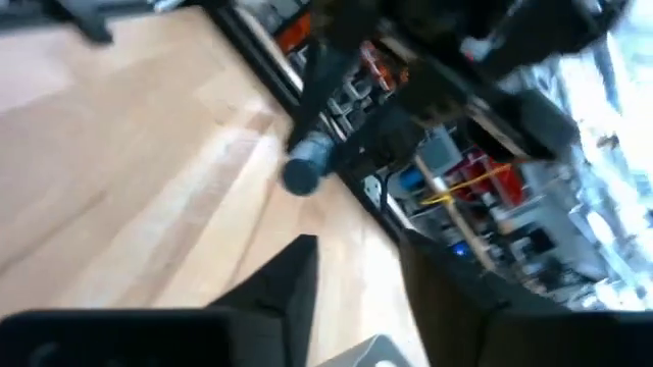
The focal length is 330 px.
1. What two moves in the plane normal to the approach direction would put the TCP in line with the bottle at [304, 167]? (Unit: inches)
left: 0.8, up: 0.5
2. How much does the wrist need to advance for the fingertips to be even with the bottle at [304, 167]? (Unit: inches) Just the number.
1.6
